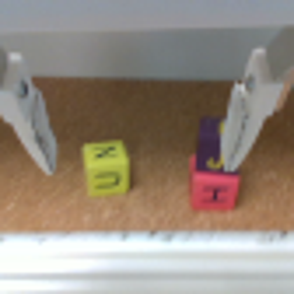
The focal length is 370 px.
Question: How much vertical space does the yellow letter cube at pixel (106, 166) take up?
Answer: It stands 3.5 cm high.

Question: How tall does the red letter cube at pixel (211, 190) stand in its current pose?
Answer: It stands 3.6 cm high.

